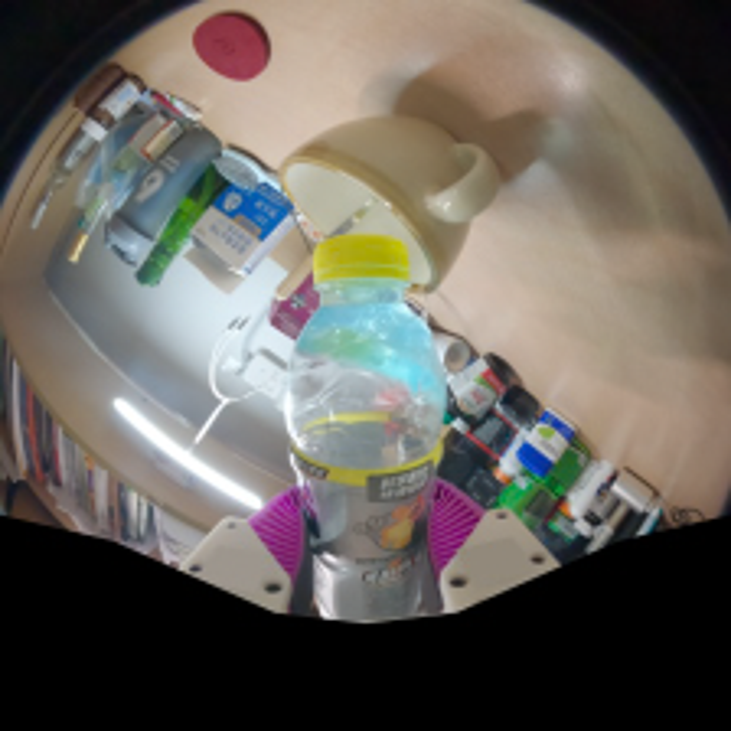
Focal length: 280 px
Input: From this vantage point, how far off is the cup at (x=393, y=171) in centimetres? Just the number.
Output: 8.0
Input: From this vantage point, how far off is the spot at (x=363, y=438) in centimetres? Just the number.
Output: 8.3
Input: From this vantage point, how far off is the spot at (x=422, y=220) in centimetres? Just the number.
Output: 8.9
